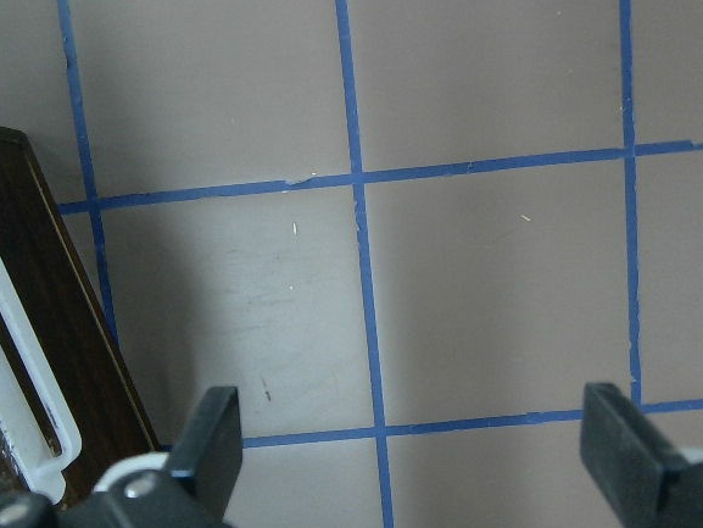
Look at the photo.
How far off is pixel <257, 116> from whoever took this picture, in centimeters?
I'd estimate 49.2 centimeters.
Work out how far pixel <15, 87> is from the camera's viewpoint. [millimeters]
It's 497 millimeters away.
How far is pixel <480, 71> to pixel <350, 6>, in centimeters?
It comes to 12.2 centimeters.
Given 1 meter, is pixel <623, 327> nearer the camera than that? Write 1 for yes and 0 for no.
1
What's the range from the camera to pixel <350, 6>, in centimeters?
Approximately 47.5 centimeters.
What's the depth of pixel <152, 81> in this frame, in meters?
About 0.492 meters from the camera.
